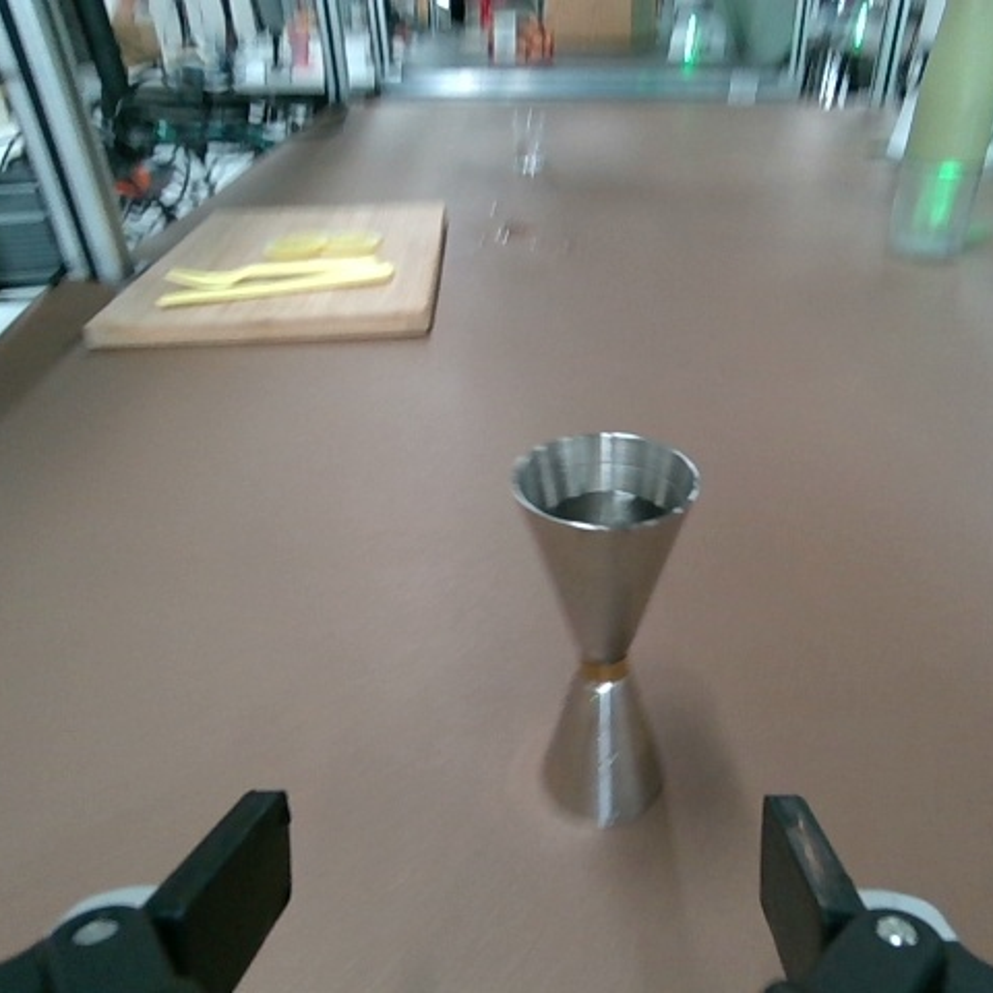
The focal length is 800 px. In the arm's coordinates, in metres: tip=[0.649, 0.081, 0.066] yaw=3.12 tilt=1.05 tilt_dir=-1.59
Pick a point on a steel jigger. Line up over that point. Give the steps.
Steel jigger: at (603, 621)
Spot straight below the gripper: (547, 987)
Gap right in the picture: about 0.017 m
Gap up in the picture: about 0.063 m
Picture right, in the arm's axes = (cos(yaw), sin(yaw)) = (cos(3.12), sin(3.12)) = (-1.000, 0.022)
Picture up, in the arm's axes = (-sin(yaw), cos(yaw)) = (-0.022, -1.000)
Move = gap right * picture right + gap up * picture up = 0.017 * (-1.000, 0.022) + 0.063 * (-0.022, -1.000) = (-0.018, -0.063) m
Target = tip + move = (0.649, 0.081) + (-0.018, -0.063) = (0.631, 0.018) m
Length of the move = sqrt((-0.018)^2 + (-0.063)^2) = 0.066 m
Lined up before the move (within 0.02 m)? 0.066 >= 0.02, so no
